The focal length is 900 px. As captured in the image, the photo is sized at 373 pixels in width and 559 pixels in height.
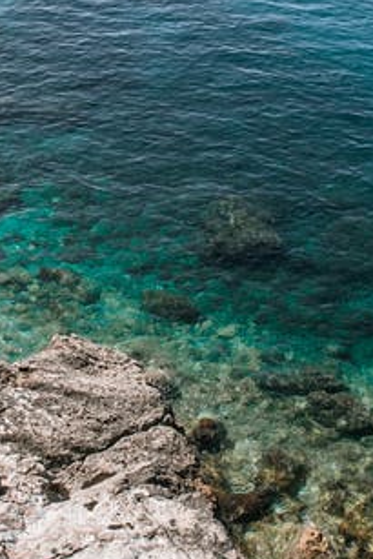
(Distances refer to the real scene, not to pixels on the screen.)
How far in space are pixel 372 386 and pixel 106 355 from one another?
714 centimetres

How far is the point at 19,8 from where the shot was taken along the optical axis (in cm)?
4487

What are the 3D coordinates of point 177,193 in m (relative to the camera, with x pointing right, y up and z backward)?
(-0.33, 3.02, -31.76)

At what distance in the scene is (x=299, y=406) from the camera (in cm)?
2360

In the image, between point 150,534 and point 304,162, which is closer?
point 150,534

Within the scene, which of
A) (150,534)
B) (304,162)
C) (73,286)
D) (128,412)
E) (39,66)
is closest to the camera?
(150,534)

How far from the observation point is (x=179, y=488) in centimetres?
1931

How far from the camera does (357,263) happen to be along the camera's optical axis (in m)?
28.7

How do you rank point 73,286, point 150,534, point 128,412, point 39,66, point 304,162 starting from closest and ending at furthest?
point 150,534, point 128,412, point 73,286, point 304,162, point 39,66

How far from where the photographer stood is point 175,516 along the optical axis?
18317mm

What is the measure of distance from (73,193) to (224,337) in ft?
29.7

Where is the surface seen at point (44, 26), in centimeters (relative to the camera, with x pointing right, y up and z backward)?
(-687, 1225, -4308)

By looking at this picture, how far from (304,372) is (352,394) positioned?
1.38 meters

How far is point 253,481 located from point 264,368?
400cm

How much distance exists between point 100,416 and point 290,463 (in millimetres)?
4695

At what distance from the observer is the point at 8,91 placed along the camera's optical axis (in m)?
37.8

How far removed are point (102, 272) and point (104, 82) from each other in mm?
13609

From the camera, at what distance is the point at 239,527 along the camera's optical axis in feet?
66.6

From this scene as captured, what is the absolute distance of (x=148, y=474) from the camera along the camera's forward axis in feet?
63.7

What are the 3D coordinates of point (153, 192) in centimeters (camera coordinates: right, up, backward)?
(-117, 310, -3185)

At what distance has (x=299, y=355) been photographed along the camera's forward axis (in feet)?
82.7

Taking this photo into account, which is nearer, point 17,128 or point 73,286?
point 73,286

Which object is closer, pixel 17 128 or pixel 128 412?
pixel 128 412
